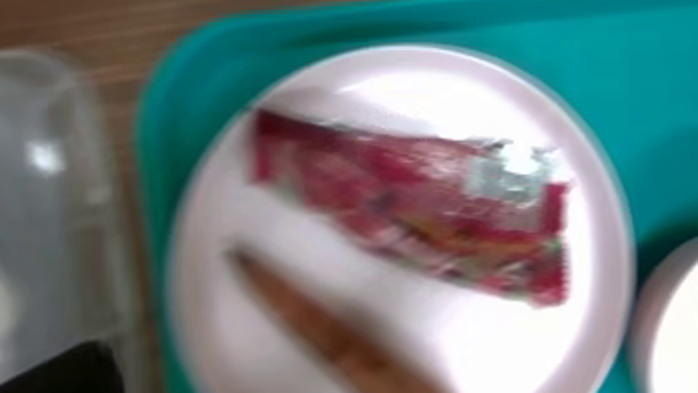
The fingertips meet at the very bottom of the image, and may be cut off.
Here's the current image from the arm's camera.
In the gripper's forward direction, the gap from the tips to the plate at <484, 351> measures 14.8 cm.
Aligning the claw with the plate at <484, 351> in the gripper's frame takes 2.1 cm right and 13.5 cm down.
